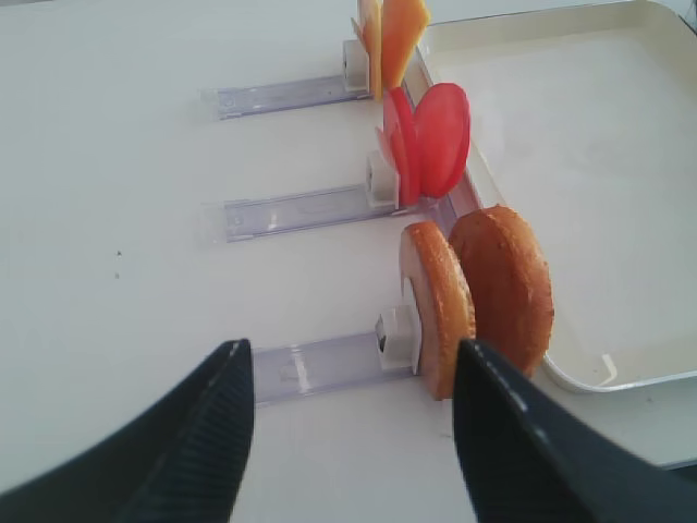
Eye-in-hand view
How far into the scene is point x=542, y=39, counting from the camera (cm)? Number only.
51.8

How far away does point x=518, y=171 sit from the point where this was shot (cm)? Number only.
42.4

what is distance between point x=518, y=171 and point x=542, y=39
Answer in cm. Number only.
17.5

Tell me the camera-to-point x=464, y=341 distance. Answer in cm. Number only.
11.6

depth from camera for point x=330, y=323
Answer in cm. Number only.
35.0

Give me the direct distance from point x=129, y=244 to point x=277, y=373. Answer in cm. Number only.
15.4

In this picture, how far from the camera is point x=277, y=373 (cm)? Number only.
33.0

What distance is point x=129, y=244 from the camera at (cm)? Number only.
39.3

